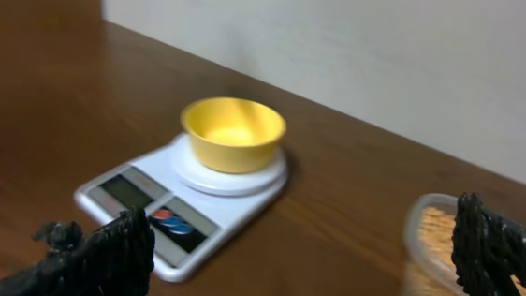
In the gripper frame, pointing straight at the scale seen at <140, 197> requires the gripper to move down.
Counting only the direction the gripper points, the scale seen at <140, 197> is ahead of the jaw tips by 18.2 cm.
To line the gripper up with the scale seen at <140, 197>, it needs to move 16.3 cm to the left.
